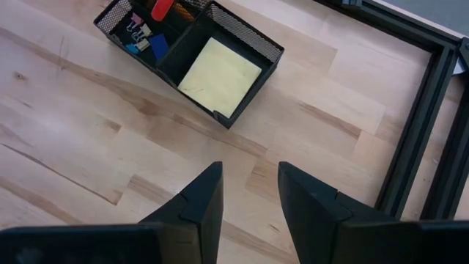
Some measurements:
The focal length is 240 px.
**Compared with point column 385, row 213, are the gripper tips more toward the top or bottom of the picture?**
The gripper tips are closer to the top edge than point column 385, row 213.

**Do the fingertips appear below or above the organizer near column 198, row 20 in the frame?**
The fingertips appear below the organizer near column 198, row 20 in the frame.

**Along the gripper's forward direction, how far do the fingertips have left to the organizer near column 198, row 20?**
20.6 cm.

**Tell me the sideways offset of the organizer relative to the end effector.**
Maybe 5.2 cm left.

